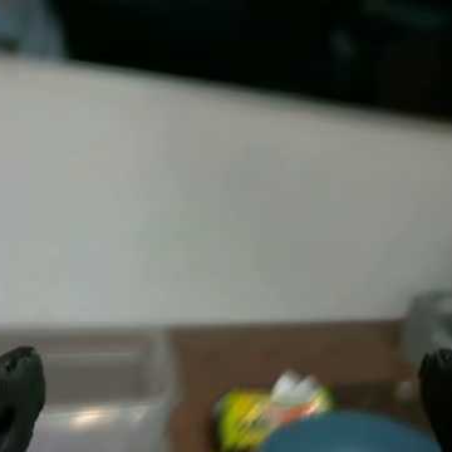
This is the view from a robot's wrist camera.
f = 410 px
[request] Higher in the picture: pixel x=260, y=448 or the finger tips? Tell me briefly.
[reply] In the picture, the finger tips appear higher than pixel x=260, y=448.
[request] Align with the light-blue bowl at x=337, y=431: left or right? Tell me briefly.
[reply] Right, no doubt.
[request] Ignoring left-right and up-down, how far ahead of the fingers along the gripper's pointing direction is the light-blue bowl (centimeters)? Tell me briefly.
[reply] 19.2 cm along the approach axis.
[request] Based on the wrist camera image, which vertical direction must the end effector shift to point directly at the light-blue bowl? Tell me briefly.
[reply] In the picture, down.
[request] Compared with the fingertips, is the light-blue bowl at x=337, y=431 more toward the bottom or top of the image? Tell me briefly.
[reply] The light-blue bowl at x=337, y=431 is nearer the bottom of the image than the fingertips.
